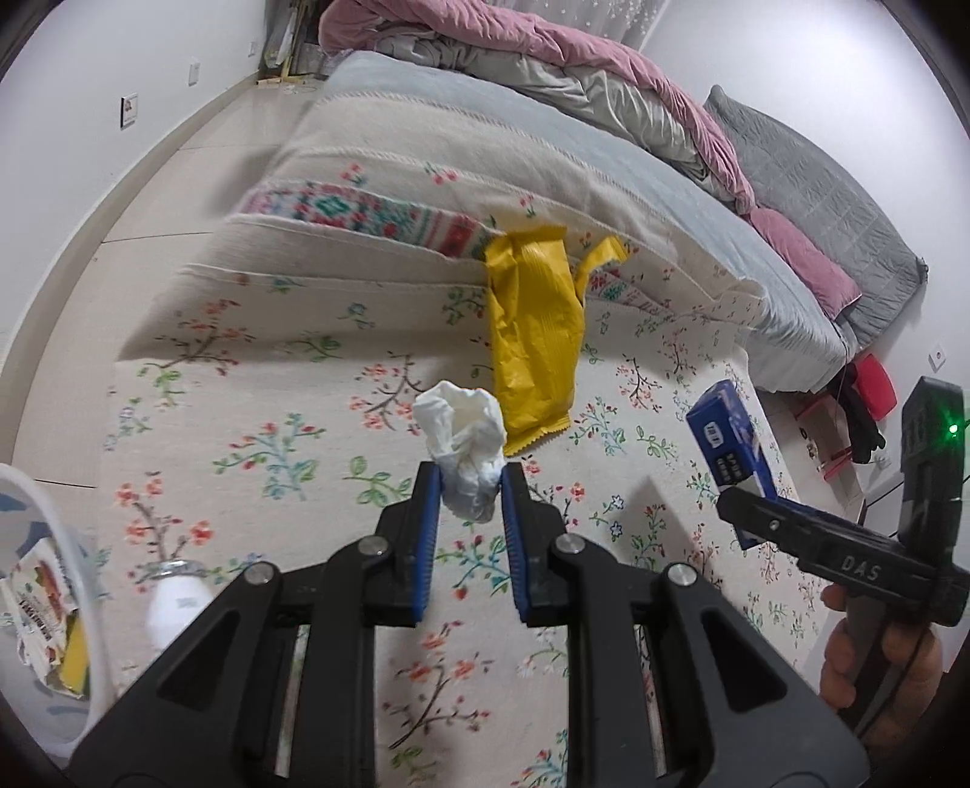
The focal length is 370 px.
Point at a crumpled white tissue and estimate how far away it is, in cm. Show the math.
Location: (464, 437)
Edges: (434, 461), (505, 437)
Span in the image = √((505 - 434)² + (461 - 437)²) = 75 px
Physical span ≈ 2.4 cm
Distance from the camera = focal length × physical span / span in the image = 370 × 2.4 / 75 = 11.8 cm
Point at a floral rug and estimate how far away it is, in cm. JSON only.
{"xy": [291, 376], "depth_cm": 18.2}
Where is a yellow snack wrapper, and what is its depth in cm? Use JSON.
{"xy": [534, 340], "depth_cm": 20.2}
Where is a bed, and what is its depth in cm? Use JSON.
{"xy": [546, 146], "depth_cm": 19.9}
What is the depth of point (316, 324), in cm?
18.4
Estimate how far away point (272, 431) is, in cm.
16.3
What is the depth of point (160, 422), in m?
0.138
